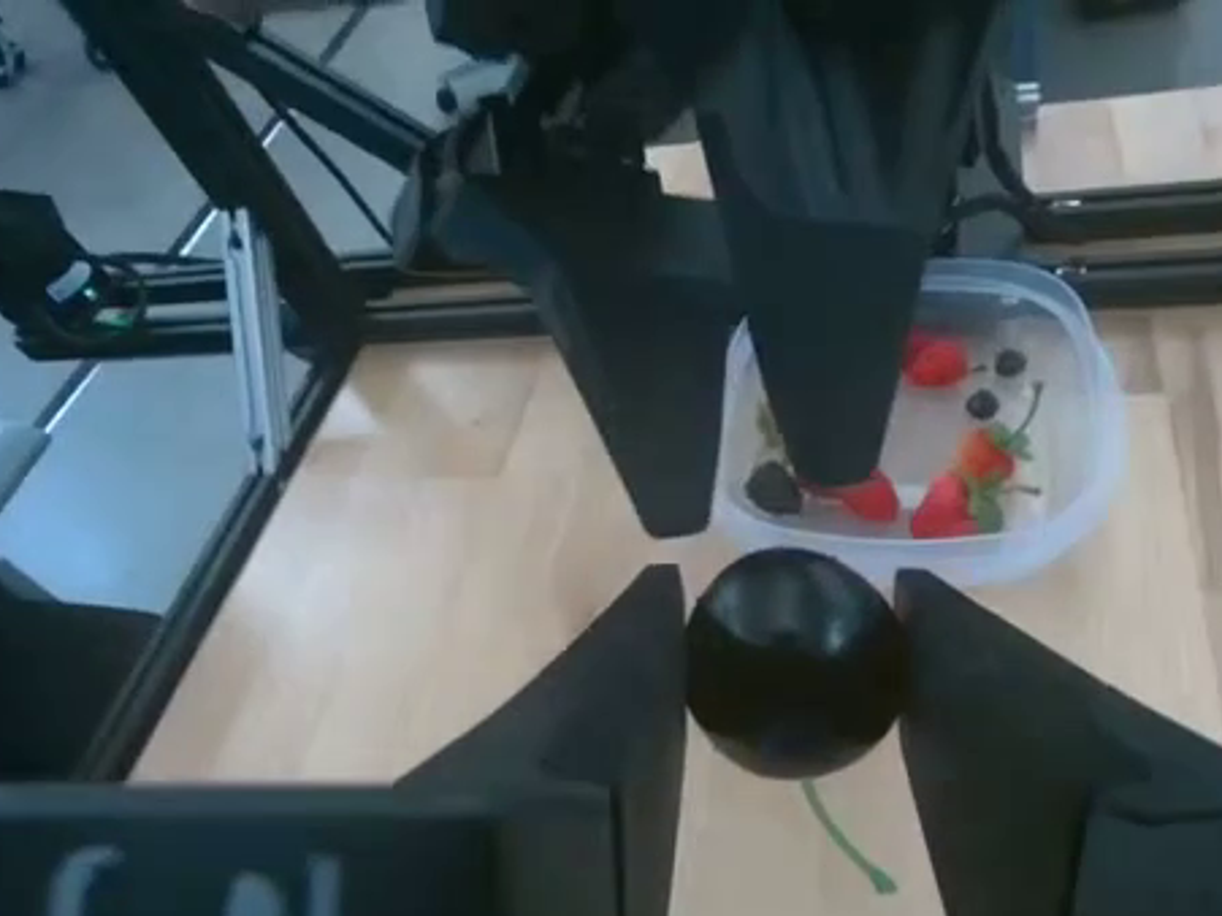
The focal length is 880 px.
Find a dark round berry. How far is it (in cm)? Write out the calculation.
Location: (792, 665)
Edge pixels: (711, 584), (874, 746)
Apparent size = √((874 − 711)² + (746 − 584)²) = 230 px
Real size ≈ 2.4 cm
Depth = focal length × real size ÷ apparent size = 880 × 2.4 ÷ 230 = 9.2 cm
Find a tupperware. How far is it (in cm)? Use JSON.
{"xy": [1014, 437], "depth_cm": 40.9}
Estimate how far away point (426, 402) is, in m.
0.537
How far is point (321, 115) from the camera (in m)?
0.446
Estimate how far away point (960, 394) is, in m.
0.440
